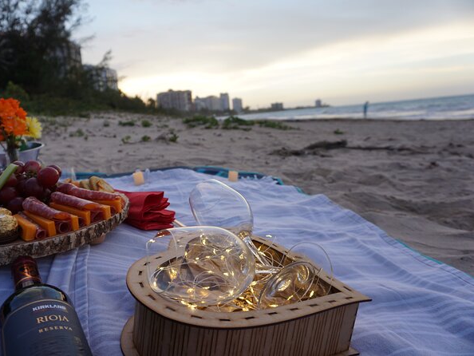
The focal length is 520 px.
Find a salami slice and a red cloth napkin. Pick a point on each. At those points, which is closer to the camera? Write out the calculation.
Salami slice: at (86, 193), depth: about 69.2 cm
Red cloth napkin: at (148, 210), depth: about 79.6 cm
Comparison: 69.2 < 79.6
Answer: salami slice
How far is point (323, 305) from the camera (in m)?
0.486
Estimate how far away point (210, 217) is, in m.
0.633
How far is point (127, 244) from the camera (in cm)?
73.4
